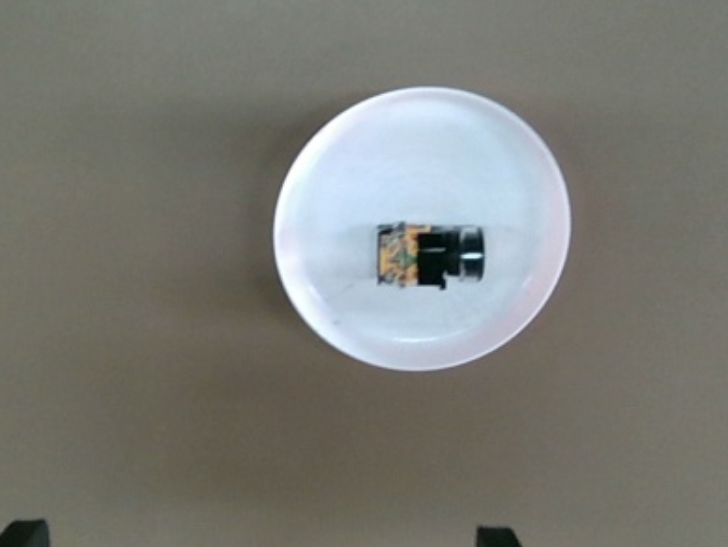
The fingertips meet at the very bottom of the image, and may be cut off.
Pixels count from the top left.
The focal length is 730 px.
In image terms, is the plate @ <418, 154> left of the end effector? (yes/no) no
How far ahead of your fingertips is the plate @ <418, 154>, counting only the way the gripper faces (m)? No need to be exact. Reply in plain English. The gripper's remaining advance to be level with the plate @ <418, 154> is 0.30 m.
